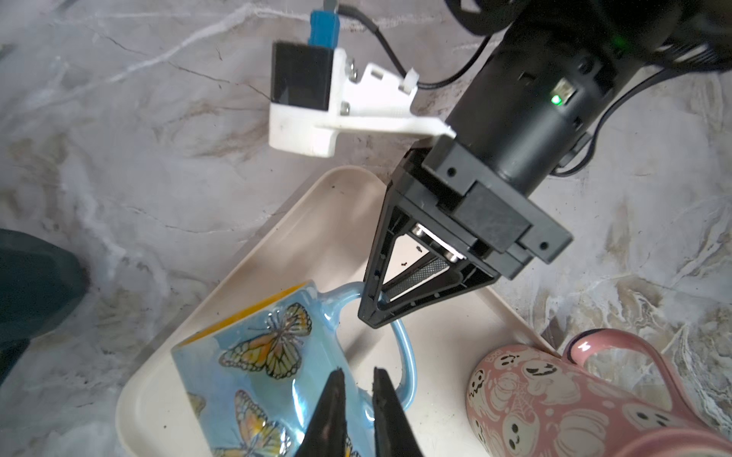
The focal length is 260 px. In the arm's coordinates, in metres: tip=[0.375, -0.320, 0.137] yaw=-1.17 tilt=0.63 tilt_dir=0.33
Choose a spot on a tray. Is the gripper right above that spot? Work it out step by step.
Tray: at (316, 246)
Where the gripper would land: (351, 330)
Error right in the image ≈ -0.030 m
Error up in the image ≈ 0.067 m
Image right, in the arm's axes = (cos(yaw), sin(yaw)) = (cos(-1.17), sin(-1.17)) = (0.390, -0.921)
Image up, in the arm's axes = (-sin(yaw), cos(yaw)) = (0.921, 0.390)
Move = error right × image right + error up × image up = -0.030 × (0.390, -0.921) + 0.067 × (0.921, 0.390) = (0.050, 0.054) m
Goal = tip + move = (0.375, -0.320) + (0.050, 0.054) = (0.425, -0.266) m
Length of the move = √(0.050² + 0.054²) = 0.074 m
Lined up (within 0.02 m)? 0.074 ≥ 0.02, so no
